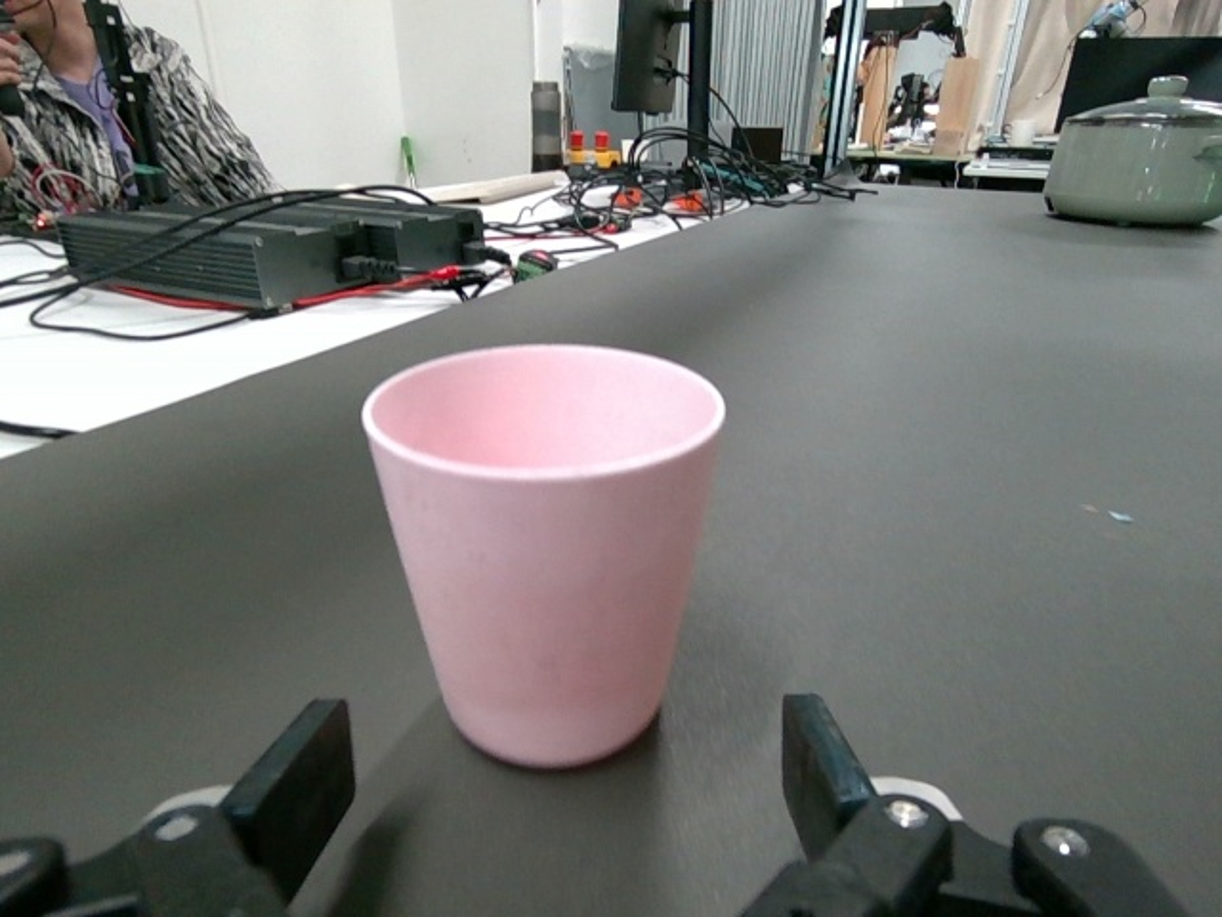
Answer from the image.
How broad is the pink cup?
Close to 0.063 meters.

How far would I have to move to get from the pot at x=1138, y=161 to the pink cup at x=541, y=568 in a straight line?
Just about 1.235 meters.

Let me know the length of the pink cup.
Best guess, 0.097 meters.

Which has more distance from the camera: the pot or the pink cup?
Farther: the pot

